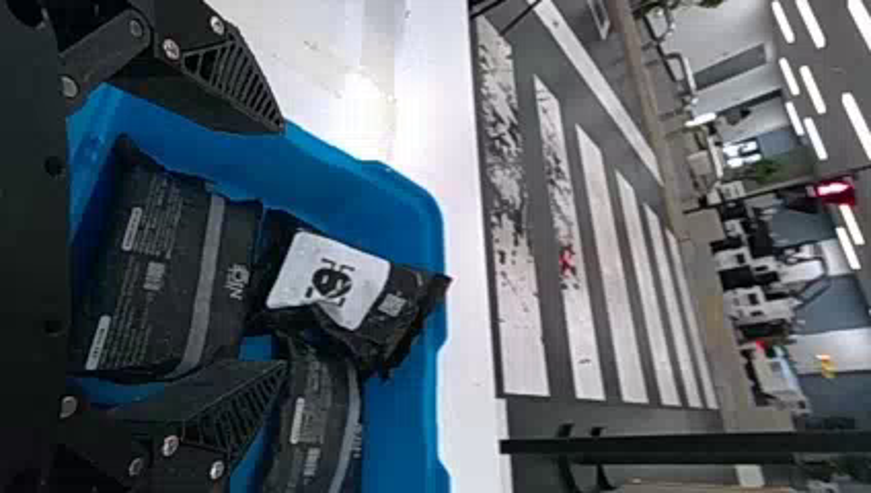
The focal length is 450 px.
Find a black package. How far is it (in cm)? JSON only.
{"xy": [165, 302], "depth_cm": 23.0}
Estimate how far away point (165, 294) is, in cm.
23.1
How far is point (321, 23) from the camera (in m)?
0.438
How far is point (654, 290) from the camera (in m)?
4.290
